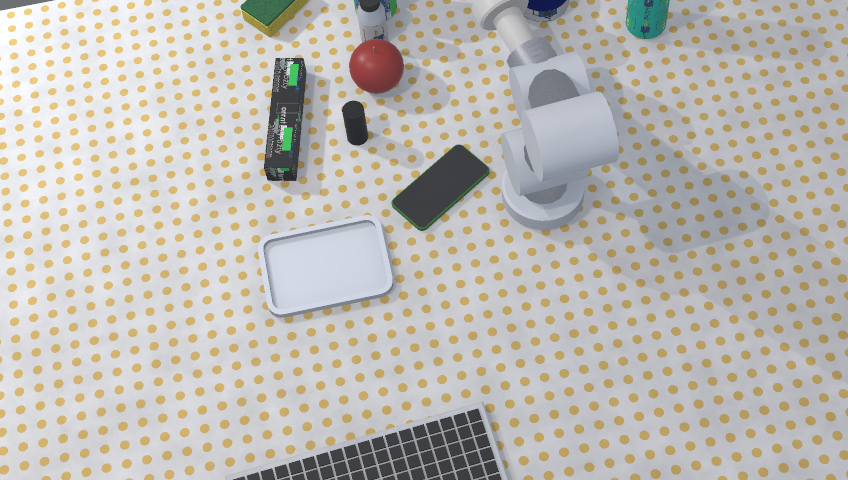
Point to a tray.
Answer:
(325,266)

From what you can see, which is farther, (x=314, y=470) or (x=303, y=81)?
(x=303, y=81)

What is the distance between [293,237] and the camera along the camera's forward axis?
208.3 cm

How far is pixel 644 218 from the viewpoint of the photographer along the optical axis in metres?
2.070

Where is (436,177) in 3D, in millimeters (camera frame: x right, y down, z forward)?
(18, -92, 2112)

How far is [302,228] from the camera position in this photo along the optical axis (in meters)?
2.080

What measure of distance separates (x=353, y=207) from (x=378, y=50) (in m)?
0.240

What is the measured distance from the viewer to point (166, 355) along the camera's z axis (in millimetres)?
2009

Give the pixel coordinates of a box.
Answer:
(285, 119)

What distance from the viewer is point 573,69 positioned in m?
2.077

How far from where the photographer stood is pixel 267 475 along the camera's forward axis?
190.0 cm

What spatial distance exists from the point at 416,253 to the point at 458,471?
33.9 cm

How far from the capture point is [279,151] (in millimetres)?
2112

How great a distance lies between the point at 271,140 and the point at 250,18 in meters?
0.243

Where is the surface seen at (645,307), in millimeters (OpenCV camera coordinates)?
(308, 94, 2004)

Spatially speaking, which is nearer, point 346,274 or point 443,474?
point 443,474

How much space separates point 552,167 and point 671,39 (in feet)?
1.814

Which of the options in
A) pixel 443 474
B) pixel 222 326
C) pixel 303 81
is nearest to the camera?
pixel 443 474

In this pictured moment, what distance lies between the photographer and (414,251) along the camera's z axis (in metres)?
2.065
